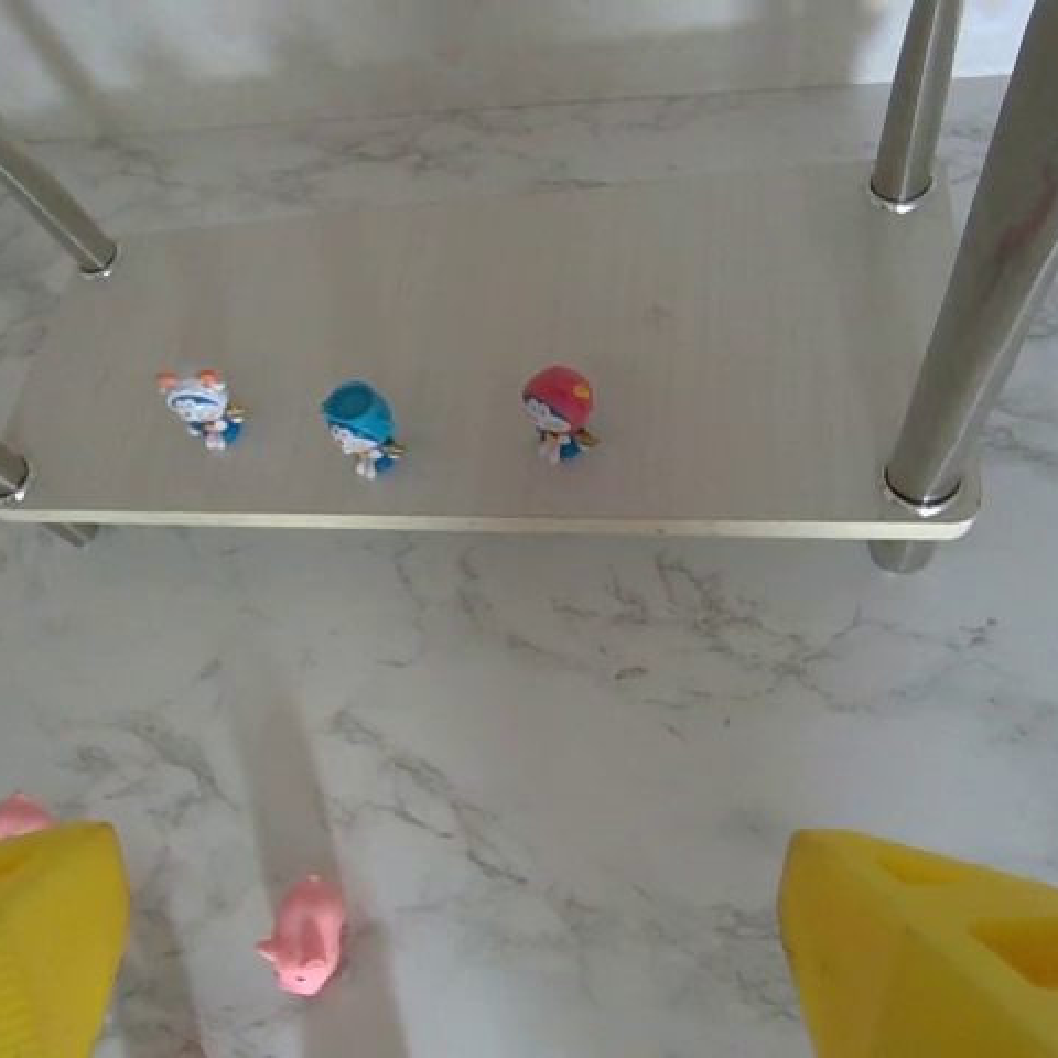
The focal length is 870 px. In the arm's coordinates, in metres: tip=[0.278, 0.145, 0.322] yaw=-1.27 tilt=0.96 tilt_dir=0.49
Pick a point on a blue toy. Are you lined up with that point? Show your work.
Blue toy: at (355, 413)
Going straight down, the gripper lands at: (652, 979)
Error right in the picture ≈ -0.097 m
Error up in the picture ≈ 0.221 m
Picture right, in the arm's axes = (cos(yaw), sin(yaw)) = (cos(-1.27), sin(-1.27)) = (0.296, -0.955)
Picture up, in the arm's axes = (-sin(yaw), cos(yaw)) = (0.955, 0.296)
Move = error right · picture right + error up · picture up = -0.097 · (0.296, -0.955) + 0.221 · (0.955, 0.296) = (0.182, 0.158) m
Goal = tip + move = (0.278, 0.145) + (0.182, 0.158) = (0.460, 0.303) m
Length of the move = √(0.182² + 0.158²) = 0.241 m
Lined up (within 0.02 m)? 0.241 ≥ 0.02, so no
